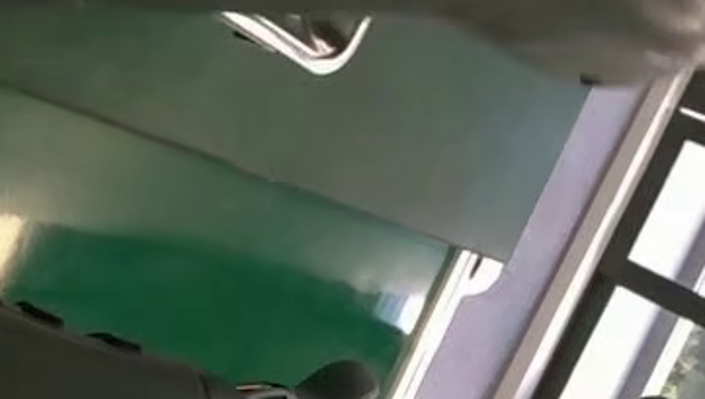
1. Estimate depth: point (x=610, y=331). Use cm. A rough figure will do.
251
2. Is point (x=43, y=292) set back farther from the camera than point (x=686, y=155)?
no
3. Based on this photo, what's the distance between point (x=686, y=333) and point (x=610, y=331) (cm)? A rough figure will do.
23
